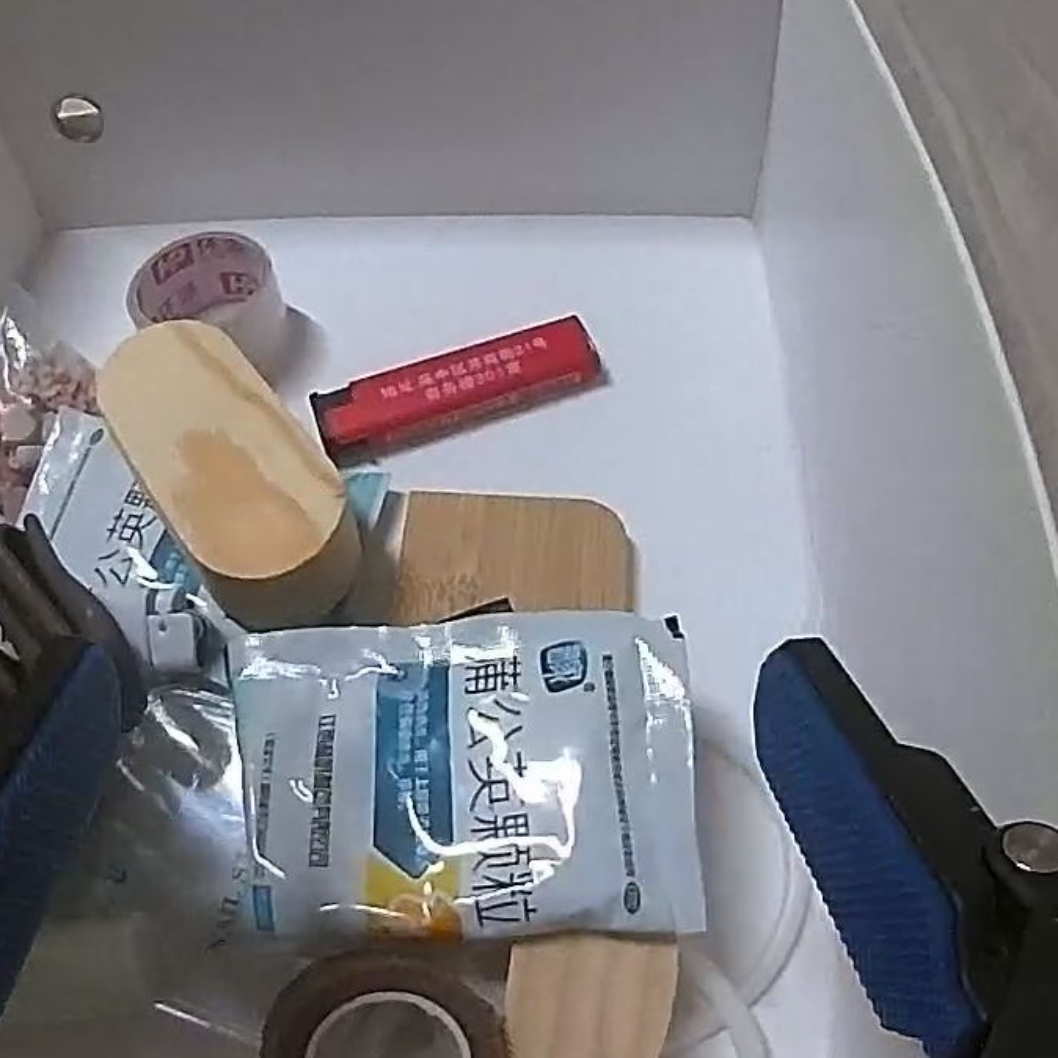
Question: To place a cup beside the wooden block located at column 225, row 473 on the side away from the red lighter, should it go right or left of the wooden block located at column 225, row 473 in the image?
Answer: left

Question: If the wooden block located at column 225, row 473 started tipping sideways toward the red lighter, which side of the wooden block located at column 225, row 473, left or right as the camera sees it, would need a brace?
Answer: right

